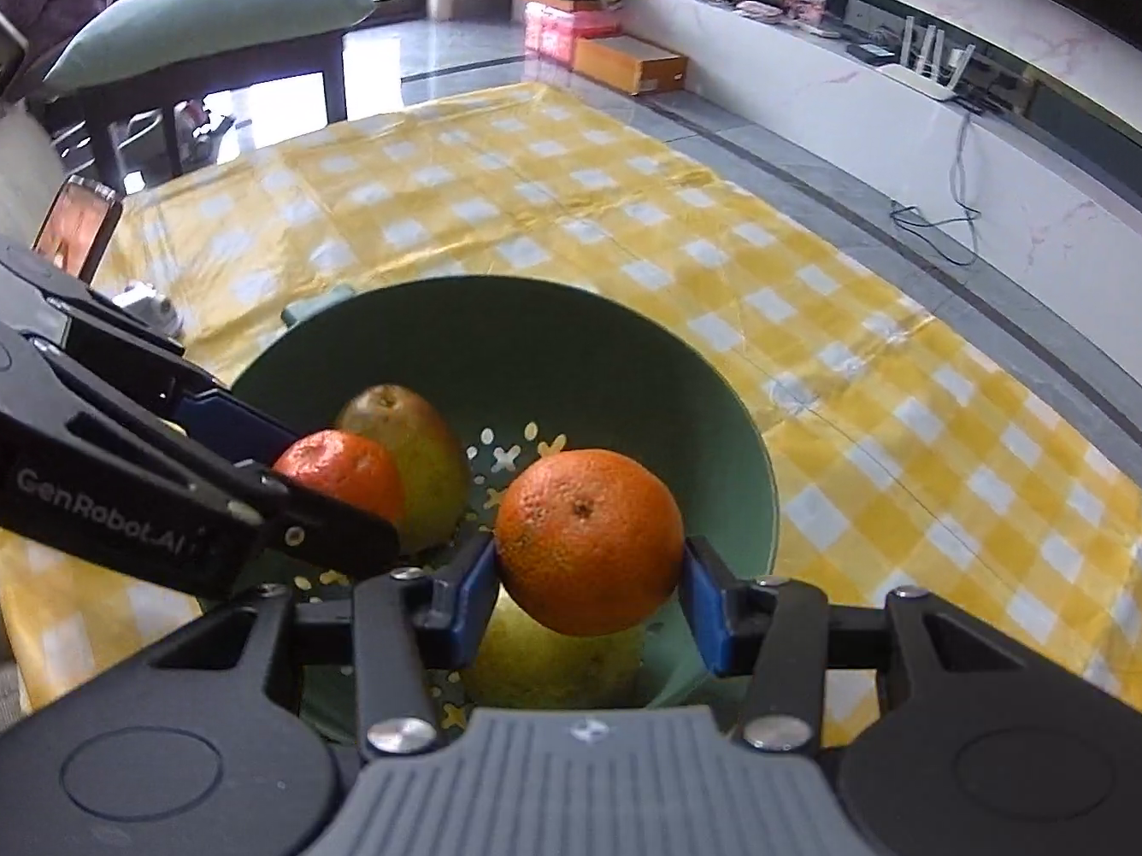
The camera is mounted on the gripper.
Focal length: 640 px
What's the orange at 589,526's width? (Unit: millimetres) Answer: 40 mm.
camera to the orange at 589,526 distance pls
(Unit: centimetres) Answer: 13.0 cm.
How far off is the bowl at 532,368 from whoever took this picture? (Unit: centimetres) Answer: 28.3 cm.
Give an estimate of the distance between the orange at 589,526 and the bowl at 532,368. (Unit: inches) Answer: 6.3 in.
